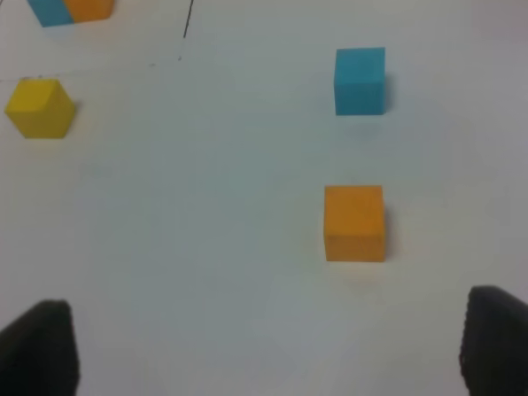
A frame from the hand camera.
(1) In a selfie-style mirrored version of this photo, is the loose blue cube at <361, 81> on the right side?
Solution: No.
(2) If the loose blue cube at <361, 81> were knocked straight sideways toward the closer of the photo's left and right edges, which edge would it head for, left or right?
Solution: Right.
